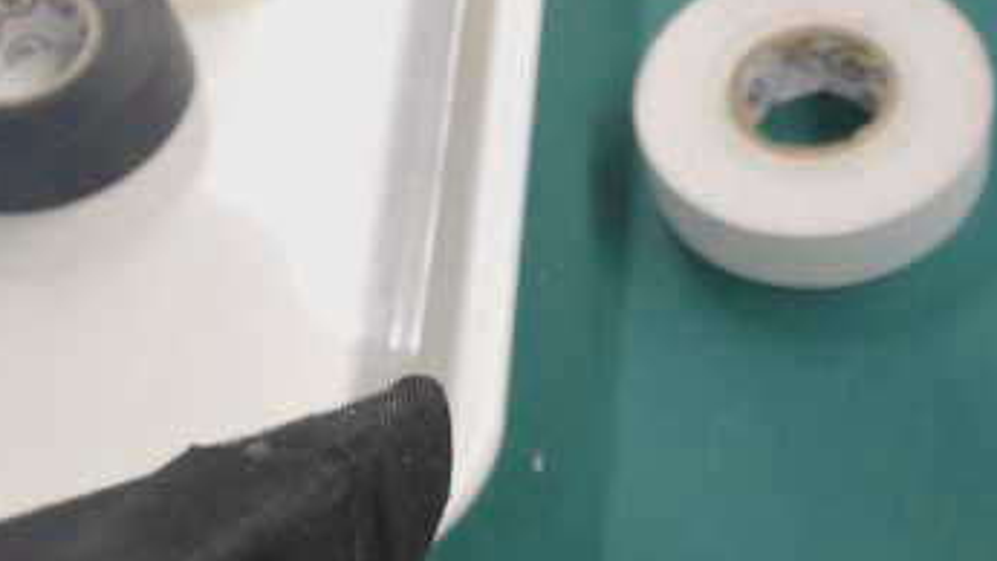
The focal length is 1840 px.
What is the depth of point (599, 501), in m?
0.360
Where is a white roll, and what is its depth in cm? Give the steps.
Position in the image: (845, 212)
Edges: (637, 125), (989, 125)
Span in pixels = 989 - 637 = 352 px
True span ≈ 7.4 cm
Distance from the camera = focal length * true span / span in pixels = 1840 * 7.4 / 352 = 38.7 cm
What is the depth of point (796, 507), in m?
0.356
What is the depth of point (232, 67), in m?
0.428
